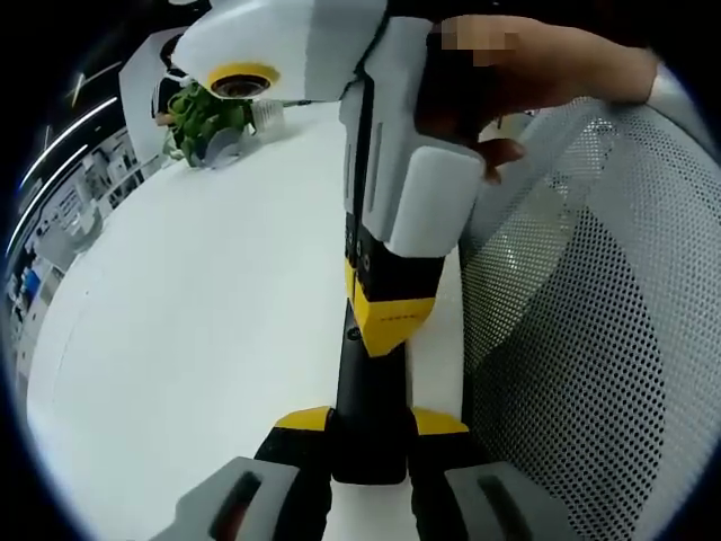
- From the viewpoint of this shot, is the white table at column 203, row 304 under 390 mm away?
- yes
- I'm trying to tell which is farther from the camera, the point at column 332, row 295 or the point at column 430, row 336.
- the point at column 332, row 295
- Need depth of the small green plant at column 203, row 118 from the camera. Report lengths in millimeters.
- 360 mm
- From the camera's viewpoint, is the point at column 316, row 228 closer in than the black remote control at column 365, row 389?
- no
- Could you check which is nearer to the camera, the point at column 452, row 160 or the point at column 292, row 242?
- the point at column 452, row 160
- What's the z-distance of the point at column 302, row 285 from the camera? Report lengths in millimeters.
- 187 mm
